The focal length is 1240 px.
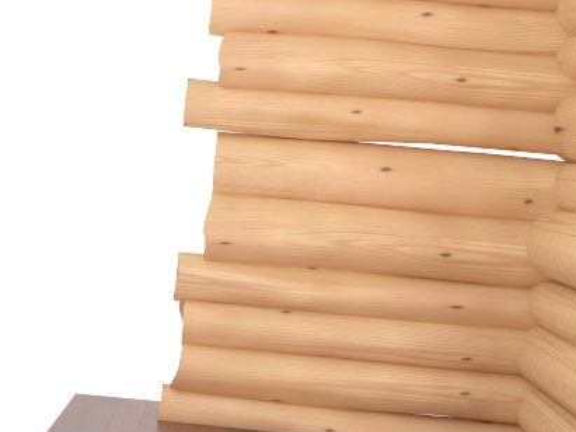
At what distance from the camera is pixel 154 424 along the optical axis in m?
8.21

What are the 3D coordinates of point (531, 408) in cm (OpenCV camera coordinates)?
(156, 124, 815)

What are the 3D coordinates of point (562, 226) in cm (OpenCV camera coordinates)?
(163, 6, 755)

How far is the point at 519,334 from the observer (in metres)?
8.40

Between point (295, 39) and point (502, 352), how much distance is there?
248 centimetres

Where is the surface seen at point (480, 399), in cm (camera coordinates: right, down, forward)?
(126, 121, 834)

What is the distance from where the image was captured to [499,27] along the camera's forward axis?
8.26 m

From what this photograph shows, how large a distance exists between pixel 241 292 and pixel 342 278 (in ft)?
2.23

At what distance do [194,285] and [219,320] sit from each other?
0.95ft

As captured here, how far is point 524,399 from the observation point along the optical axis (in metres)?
8.36

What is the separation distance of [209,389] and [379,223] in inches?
62.3

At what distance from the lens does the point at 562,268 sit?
728cm

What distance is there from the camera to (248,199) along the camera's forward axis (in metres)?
8.32

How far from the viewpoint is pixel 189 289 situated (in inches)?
327

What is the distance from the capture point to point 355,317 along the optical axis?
8.38 m

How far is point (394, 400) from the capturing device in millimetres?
8351

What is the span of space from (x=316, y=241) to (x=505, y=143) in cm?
142

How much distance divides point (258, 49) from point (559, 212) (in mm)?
2212
